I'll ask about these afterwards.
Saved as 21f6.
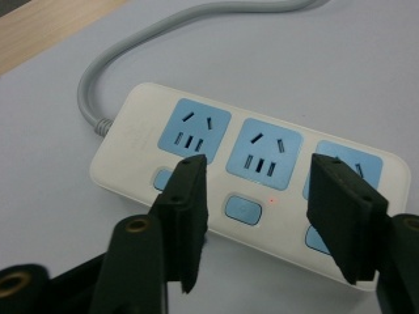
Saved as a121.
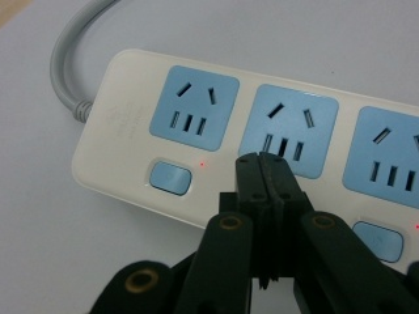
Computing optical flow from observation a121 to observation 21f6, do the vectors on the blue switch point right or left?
right
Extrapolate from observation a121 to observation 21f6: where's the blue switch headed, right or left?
right
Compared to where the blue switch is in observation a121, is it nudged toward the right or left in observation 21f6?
right
